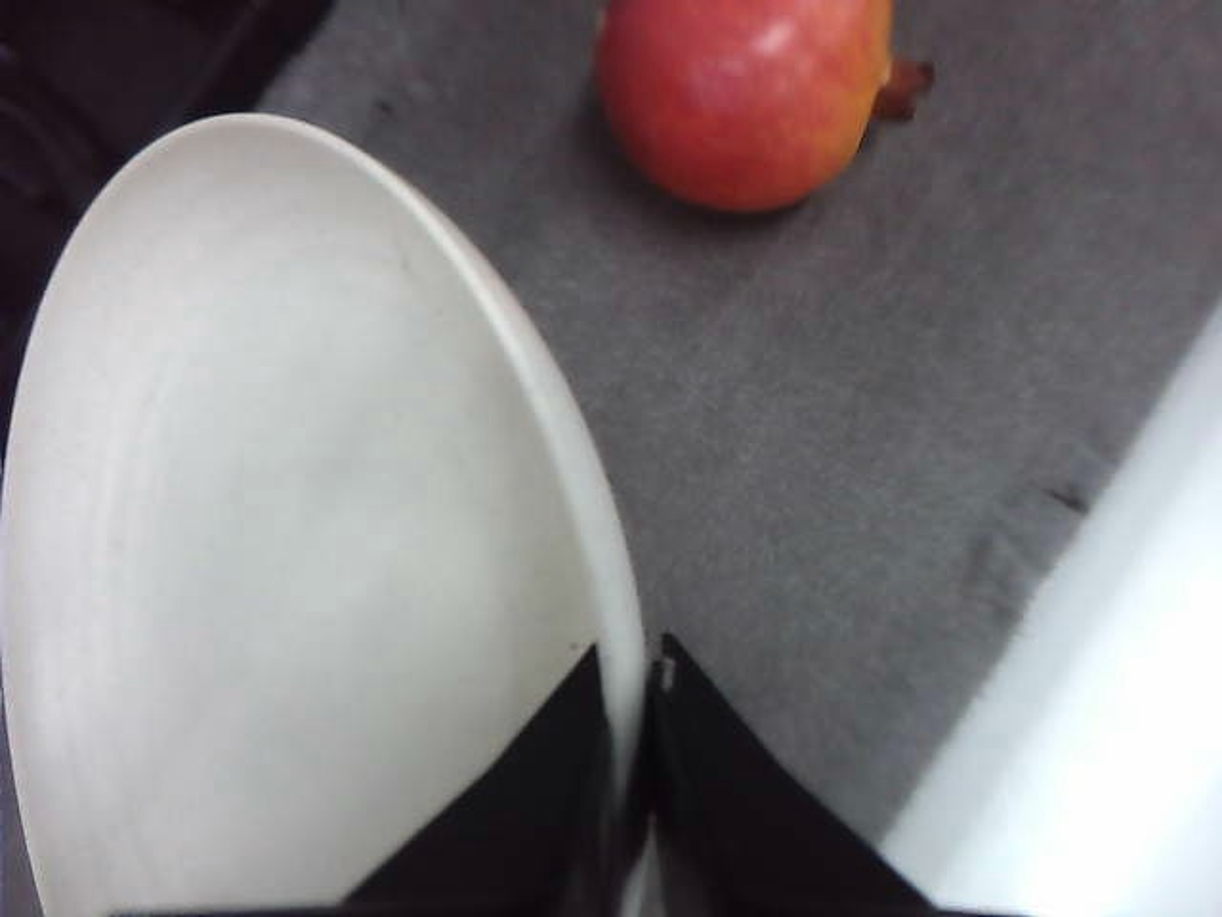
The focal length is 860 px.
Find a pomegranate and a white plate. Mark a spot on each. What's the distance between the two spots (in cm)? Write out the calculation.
Pomegranate: at (739, 104), depth ≈ 21.8 cm
White plate: at (316, 539), depth ≈ 17.9 cm
Offset in the image plane ≈ 14.0 cm
Depth offset = 21.8 - 17.9 = 3.9 cm
Total distance = √(offset in the image plane² + depth offset²) = √(14.0² + 3.9²) = 14.5 cm
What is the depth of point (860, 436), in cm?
25.0
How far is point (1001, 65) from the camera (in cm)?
26.7
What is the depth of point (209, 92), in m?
0.293
